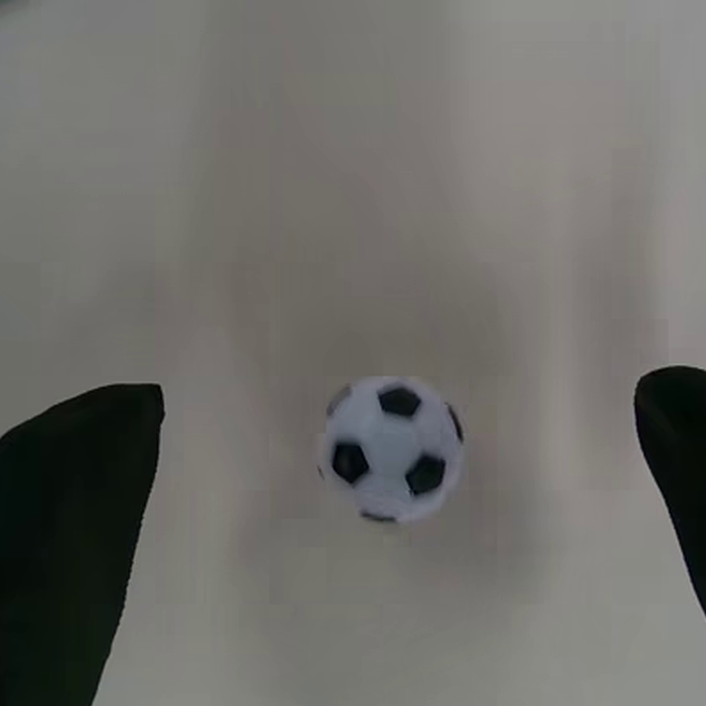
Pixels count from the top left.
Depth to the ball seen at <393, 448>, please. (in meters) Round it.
Approximately 0.10 m.
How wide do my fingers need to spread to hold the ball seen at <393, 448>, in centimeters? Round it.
It's about 2 cm across.
